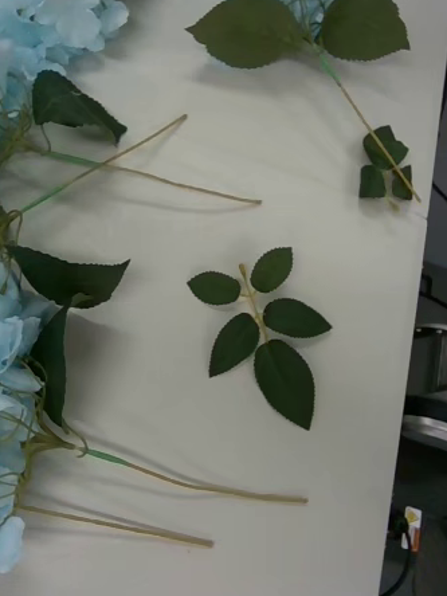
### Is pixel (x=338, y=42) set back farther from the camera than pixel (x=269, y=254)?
yes

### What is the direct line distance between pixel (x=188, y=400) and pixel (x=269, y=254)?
13.9cm

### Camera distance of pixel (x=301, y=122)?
53.7cm

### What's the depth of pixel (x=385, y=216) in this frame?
51.7cm

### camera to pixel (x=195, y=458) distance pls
41.4cm

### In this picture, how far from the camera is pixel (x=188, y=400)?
42.7cm

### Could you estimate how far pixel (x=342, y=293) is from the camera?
48.3cm

